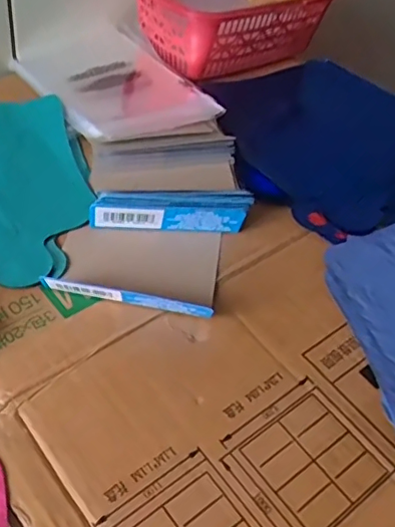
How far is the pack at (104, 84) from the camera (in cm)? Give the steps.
Endpoints: (11, 66), (223, 112)
Physical span ≈ 21.4 cm
Apparent span = √((223 - 11)² + (112 - 66)²) = 217 px
Focal length ≈ 560 px
Distance from the camera = focal length × physical span / apparent span = 560 × 21.4 / 217 = 55.2 cm
